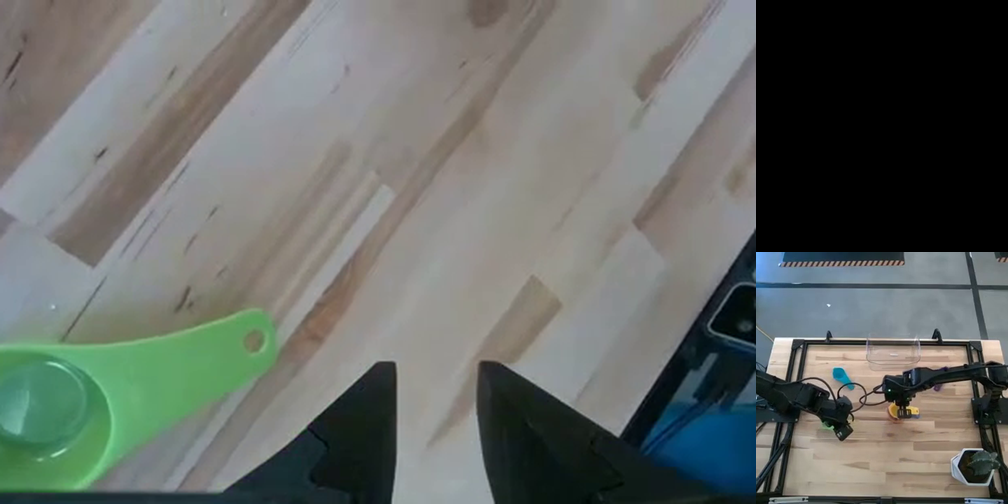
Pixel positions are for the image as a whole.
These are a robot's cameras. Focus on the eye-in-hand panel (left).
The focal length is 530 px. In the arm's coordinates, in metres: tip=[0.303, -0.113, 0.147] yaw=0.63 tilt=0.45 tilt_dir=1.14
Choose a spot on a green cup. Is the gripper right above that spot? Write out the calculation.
Green cup: pixel (28, 425)
Where the gripper would land: (291, 295)
Gap right in the picture ≈ -0.113 m
Gap up in the picture ≈ -0.049 m
Picture right, in the arm's axes = (cos(yaw), sin(yaw)) = (cos(0.63), sin(0.63)) = (0.808, 0.589)
Picture up, in the arm's axes = (-sin(yaw), cos(yaw)) = (-0.589, 0.808)
Move = gap right × picture right + gap up × picture up = -0.113 × (0.808, 0.589) + (-0.049) × (-0.589, 0.808) = (-0.062, -0.106) m
New position = tip + move = (0.303, -0.113) + (-0.062, -0.106) = (0.241, -0.219) m
Length of the move = √((-0.062)² + (-0.106)²) = 0.123 m
Lined up (within 0.02 m)? 0.123 ≥ 0.02, so no
